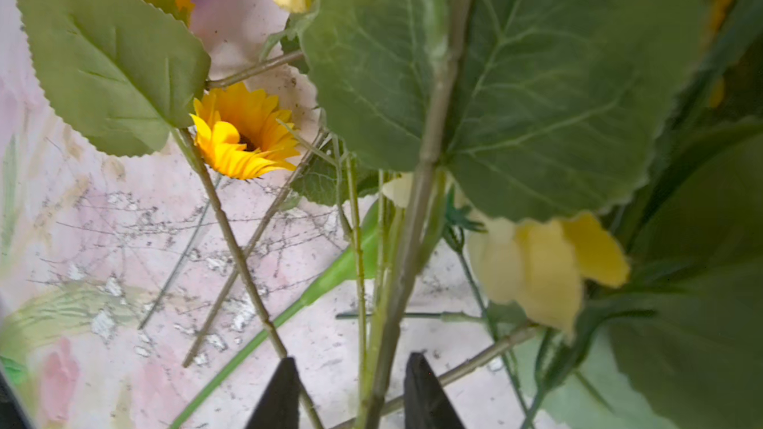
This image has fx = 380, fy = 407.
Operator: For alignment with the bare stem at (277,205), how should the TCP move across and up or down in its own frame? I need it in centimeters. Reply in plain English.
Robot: To line the gripper up with the bare stem at (277,205) in its own frame, it should move 4.1 centimeters to the left and 3.4 centimeters down.
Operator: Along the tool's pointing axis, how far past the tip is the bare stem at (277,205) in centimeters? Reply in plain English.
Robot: The forward distance from the fingertips along the tool axis to the bare stem at (277,205) is 12.4 centimeters.
